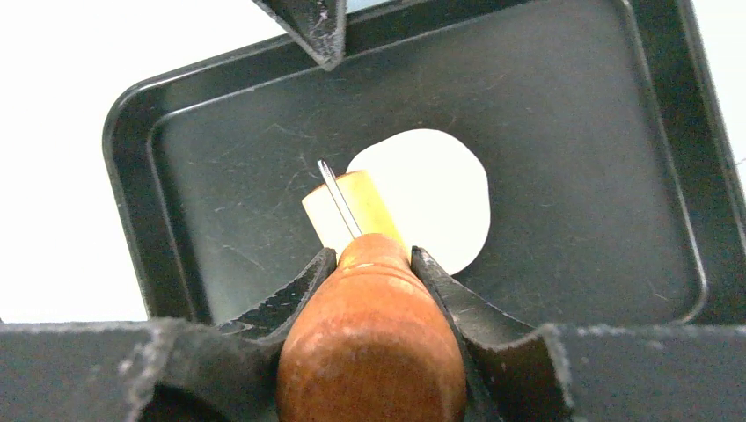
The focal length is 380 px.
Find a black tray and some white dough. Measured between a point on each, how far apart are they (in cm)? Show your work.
Black tray: at (563, 83), depth ≈ 22.8 cm
White dough: at (428, 175), depth ≈ 22.2 cm
Gap across the image ≈ 10.0 cm
Depth gap = 22.8 - 22.2 = 0.6 cm
Total distance = sqrt(gap across the image^2 + depth gap^2) = sqrt(10.0^2 + 0.6^2) = 10.0 cm
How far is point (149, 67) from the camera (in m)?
0.25
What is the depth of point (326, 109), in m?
0.24
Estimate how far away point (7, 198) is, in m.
0.26
